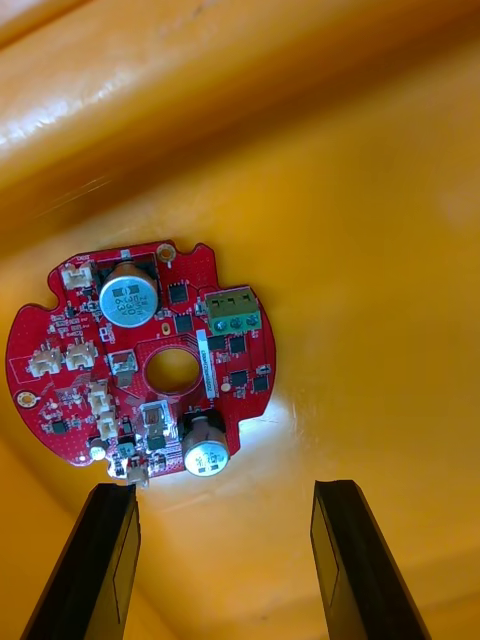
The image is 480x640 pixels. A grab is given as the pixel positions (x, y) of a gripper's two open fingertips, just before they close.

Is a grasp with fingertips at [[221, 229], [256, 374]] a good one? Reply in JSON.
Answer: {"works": true}

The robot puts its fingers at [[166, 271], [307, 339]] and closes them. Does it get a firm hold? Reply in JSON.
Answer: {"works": false, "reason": "blocked"}

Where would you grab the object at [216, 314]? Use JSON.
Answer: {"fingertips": [[224, 262], [241, 351]]}

